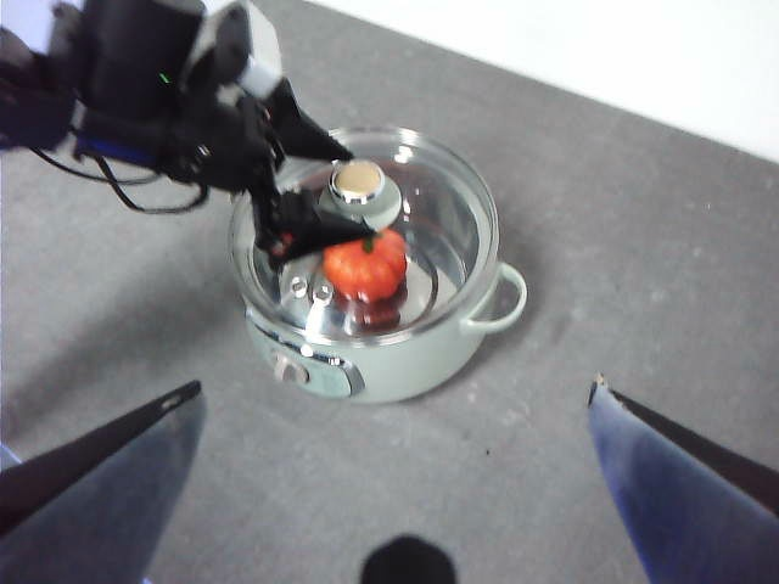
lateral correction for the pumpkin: Left
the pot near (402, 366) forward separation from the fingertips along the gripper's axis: 0.290 m
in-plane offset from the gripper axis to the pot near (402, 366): Right by 0.003 m / down by 0.154 m
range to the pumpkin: 0.508 m
